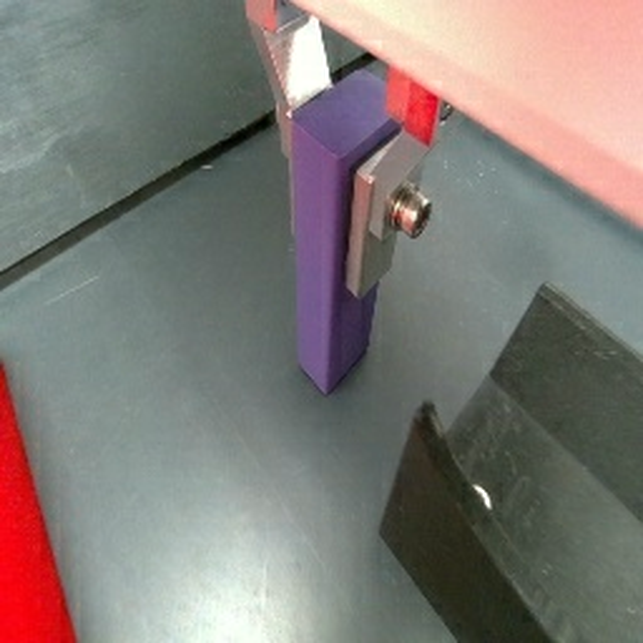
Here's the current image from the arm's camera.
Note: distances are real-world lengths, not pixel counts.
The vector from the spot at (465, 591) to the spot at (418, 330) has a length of 4.2 inches.
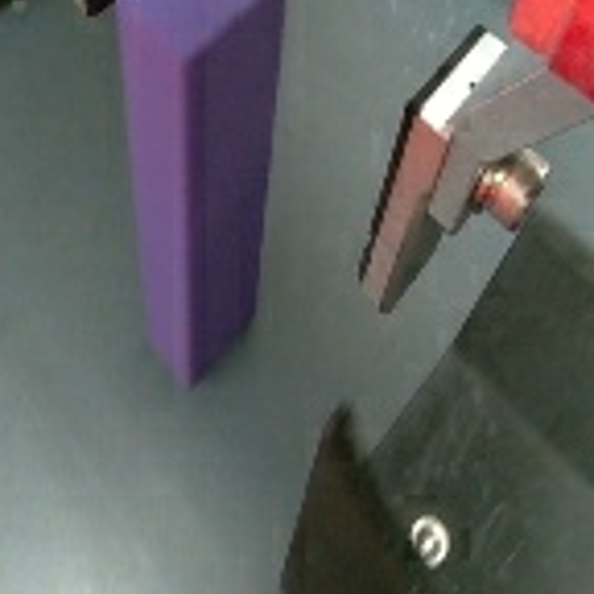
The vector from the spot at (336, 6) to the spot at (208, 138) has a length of 6.6 inches.
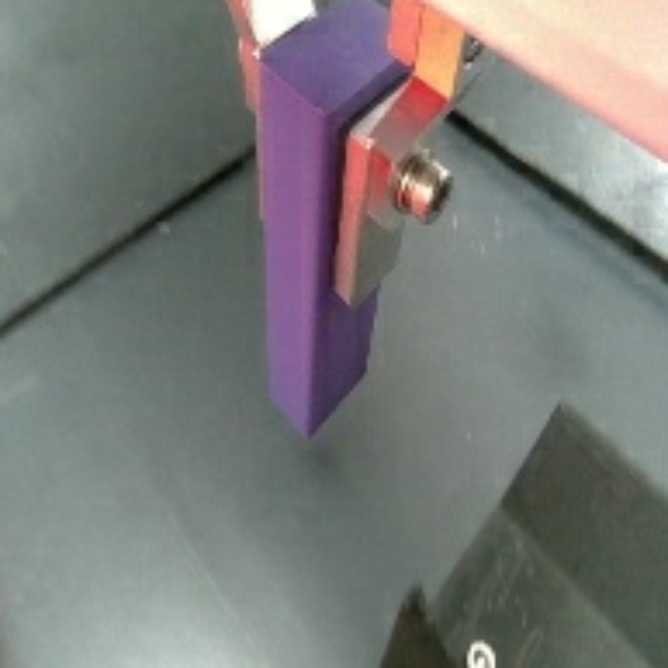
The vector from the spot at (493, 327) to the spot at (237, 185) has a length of 6.2 inches.
